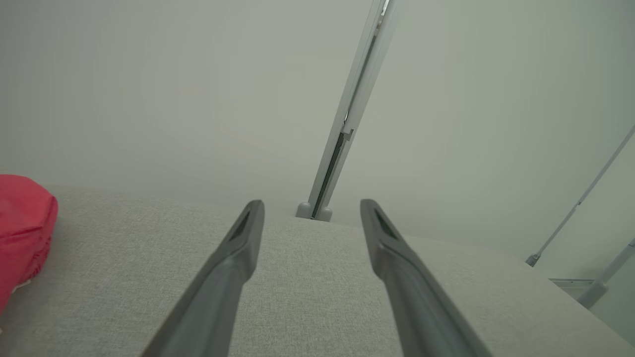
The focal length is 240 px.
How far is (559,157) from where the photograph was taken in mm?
870

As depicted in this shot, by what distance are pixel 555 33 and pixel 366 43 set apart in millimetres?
575

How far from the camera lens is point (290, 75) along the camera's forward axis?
0.623 meters

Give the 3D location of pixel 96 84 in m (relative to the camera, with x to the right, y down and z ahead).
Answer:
(-0.525, -0.248, 0.550)

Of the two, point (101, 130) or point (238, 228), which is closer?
point (238, 228)

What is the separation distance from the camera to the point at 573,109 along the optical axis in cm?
78.4

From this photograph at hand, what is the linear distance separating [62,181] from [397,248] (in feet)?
3.000

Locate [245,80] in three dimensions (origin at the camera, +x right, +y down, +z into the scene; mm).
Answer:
(-185, -275, 610)

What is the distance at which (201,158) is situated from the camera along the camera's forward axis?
67.7cm

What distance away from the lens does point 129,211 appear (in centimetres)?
34.1

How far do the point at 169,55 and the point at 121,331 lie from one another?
59.2 cm

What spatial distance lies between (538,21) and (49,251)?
112.3 cm

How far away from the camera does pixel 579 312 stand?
46.1 cm

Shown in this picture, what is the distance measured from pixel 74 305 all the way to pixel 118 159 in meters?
0.572

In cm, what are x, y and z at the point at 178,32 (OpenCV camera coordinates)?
(-31.8, -35.8, 53.8)

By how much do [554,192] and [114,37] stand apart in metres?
1.515

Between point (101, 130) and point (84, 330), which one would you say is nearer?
point (84, 330)

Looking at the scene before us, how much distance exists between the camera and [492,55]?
66.9cm

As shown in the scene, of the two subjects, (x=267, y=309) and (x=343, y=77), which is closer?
(x=267, y=309)

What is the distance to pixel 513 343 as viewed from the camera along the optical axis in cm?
31.4

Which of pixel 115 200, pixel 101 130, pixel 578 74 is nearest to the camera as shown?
pixel 115 200

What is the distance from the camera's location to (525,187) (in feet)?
2.980

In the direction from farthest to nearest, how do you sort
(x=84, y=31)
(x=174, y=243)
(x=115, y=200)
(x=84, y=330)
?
(x=84, y=31)
(x=115, y=200)
(x=174, y=243)
(x=84, y=330)
